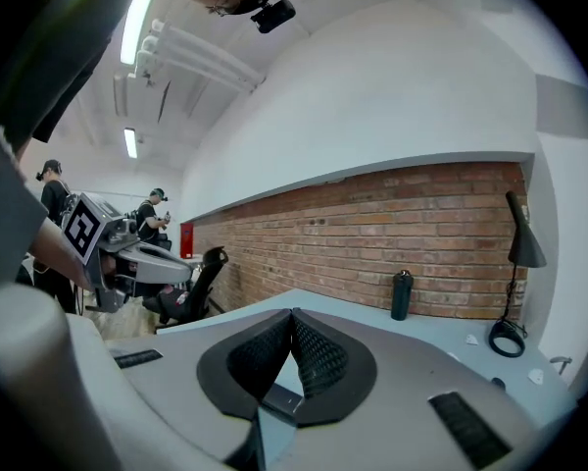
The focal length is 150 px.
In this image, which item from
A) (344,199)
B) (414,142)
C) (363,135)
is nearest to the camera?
(414,142)

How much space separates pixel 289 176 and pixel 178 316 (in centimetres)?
145.4

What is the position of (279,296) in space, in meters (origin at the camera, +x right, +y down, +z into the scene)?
(-0.082, 0.354, 0.819)

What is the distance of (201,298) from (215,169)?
1.588 m

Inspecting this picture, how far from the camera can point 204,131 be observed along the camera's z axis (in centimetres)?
228.1

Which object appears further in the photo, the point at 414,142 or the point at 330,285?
the point at 330,285

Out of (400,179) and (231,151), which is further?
(231,151)

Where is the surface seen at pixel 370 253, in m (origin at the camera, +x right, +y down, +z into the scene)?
(0.376, 0.089, 0.677)

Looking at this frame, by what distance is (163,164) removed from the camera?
10.314ft

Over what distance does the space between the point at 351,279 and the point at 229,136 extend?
1.955 m

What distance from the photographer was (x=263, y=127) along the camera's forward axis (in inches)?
42.18

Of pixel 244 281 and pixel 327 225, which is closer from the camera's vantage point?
pixel 327 225

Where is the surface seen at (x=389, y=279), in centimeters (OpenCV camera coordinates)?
(44.8, 20.4, 61.3)

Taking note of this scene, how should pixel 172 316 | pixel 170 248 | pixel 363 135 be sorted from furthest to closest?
pixel 170 248, pixel 172 316, pixel 363 135

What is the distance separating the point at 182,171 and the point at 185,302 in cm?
432.5

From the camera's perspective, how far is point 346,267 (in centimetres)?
75.9

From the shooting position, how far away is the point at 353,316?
58.9cm

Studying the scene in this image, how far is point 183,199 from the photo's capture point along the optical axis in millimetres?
3347

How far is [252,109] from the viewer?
1.230 metres

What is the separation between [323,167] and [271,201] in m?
0.563

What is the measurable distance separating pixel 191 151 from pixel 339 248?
157.82 inches

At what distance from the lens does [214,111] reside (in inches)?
71.75

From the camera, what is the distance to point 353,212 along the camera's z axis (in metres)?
0.740
